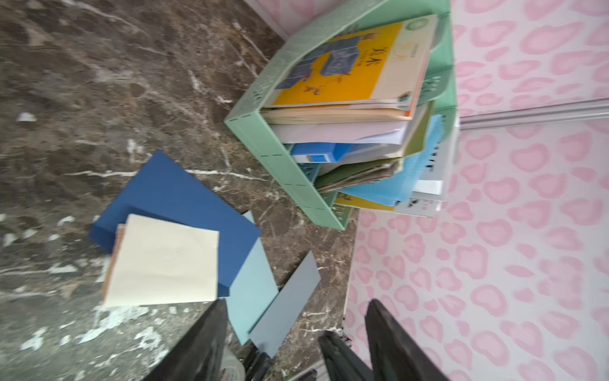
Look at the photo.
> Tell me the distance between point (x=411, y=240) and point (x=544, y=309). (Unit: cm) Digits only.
31.0
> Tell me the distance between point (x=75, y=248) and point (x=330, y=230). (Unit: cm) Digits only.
51.2
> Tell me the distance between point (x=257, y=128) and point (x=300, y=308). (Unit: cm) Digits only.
42.2
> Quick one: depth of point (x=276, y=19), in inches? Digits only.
17.0
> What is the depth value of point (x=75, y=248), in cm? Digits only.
24.1
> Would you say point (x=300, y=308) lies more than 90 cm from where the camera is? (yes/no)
no
